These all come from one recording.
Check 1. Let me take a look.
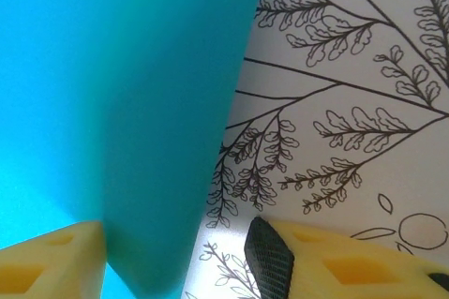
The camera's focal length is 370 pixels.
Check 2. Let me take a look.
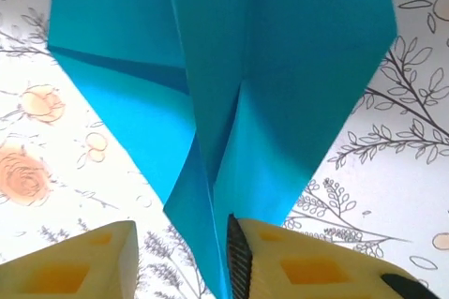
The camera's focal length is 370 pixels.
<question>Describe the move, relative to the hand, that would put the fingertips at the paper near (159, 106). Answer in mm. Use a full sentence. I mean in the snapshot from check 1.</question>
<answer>For the jaws to reach the paper near (159, 106), they need to travel 6 millimeters left, 32 millimeters up and 10 millimeters forward.</answer>
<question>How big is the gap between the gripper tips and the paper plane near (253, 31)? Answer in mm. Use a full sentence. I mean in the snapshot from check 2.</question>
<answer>The separation between the fingertips and the paper plane near (253, 31) measures 60 millimeters.</answer>
